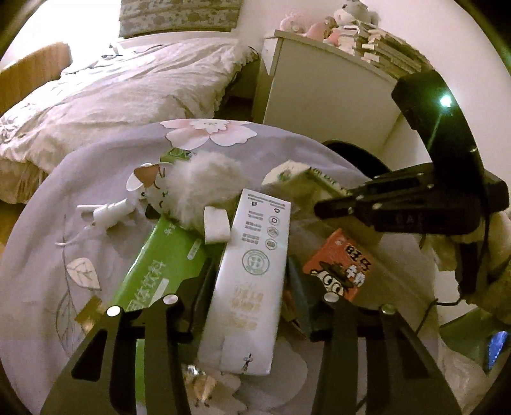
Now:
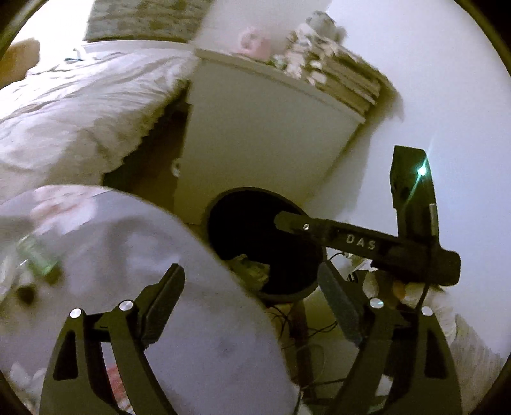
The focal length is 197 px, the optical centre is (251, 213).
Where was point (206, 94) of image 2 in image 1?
[287, 68]
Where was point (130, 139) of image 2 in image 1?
[207, 110]
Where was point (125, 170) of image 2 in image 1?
hidden
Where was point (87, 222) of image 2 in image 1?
[253, 137]
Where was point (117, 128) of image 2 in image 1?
[198, 99]
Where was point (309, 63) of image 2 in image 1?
[360, 45]
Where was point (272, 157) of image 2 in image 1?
[342, 124]
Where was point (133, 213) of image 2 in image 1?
[291, 135]
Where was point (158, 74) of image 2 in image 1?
[213, 58]
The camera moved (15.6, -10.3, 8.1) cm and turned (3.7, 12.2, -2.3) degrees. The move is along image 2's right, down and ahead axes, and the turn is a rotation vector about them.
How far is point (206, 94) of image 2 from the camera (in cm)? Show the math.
Same point in image 1: (287, 68)
Lens distortion: too large to triangulate
Depth by eye ≈ 49.0 cm
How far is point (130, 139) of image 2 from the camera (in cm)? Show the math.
Same point in image 1: (207, 110)
Lens distortion: too large to triangulate
Depth by eye ≈ 62.8 cm
